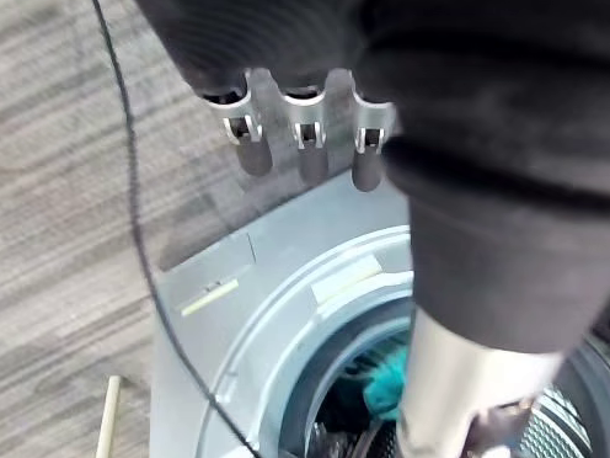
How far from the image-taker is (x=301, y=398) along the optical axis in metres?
0.399

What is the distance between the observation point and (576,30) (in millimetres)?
58

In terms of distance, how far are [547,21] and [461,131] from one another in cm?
2.3

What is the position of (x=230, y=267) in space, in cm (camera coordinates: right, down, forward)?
(-11.3, 6.0, 58.8)

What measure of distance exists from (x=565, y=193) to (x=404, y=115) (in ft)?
0.104

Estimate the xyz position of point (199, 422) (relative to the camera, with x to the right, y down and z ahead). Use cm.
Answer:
(-11.4, 21.3, 42.2)

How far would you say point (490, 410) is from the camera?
9.5 centimetres

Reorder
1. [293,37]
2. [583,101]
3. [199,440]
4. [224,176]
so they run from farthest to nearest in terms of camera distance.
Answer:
[224,176], [199,440], [293,37], [583,101]

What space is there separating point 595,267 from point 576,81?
3.2 cm

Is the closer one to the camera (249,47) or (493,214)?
(493,214)

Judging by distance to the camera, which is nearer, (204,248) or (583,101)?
(583,101)

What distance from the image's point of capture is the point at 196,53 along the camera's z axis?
87mm

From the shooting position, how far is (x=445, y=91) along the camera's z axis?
62 millimetres

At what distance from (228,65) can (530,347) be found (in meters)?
0.092

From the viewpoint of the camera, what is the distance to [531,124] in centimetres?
5.6

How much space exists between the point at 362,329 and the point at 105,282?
44.1 centimetres

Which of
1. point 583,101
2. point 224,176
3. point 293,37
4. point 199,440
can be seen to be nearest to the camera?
point 583,101

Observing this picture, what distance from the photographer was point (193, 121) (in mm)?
532

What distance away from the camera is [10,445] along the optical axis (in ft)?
2.656

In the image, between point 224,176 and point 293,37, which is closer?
point 293,37

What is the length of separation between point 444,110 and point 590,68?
0.079ft

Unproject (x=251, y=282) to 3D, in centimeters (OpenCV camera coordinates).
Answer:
(-7.5, 7.7, 54.3)

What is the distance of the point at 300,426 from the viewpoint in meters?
0.383
